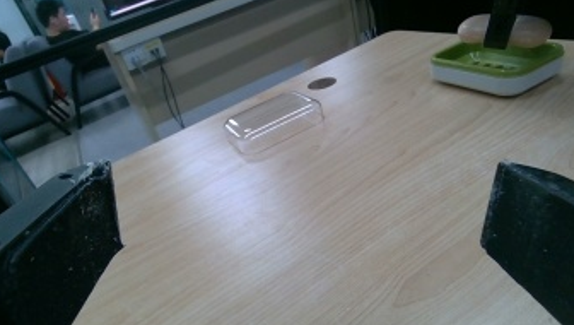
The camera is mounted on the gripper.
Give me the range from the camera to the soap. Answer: 41.6cm
